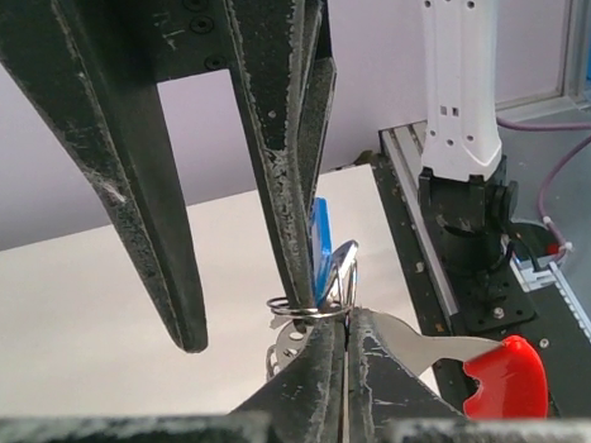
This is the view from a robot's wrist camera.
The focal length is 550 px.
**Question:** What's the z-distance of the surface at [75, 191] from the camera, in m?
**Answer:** 0.880 metres

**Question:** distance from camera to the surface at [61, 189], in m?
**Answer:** 0.876 metres

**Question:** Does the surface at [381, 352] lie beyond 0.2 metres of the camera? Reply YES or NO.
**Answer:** NO

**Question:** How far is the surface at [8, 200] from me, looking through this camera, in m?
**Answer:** 0.882 metres

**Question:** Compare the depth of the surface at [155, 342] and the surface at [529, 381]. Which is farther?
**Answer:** the surface at [155, 342]

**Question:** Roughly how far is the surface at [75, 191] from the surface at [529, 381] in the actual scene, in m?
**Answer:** 0.835 metres

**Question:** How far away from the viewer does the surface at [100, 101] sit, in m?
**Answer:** 0.105 metres

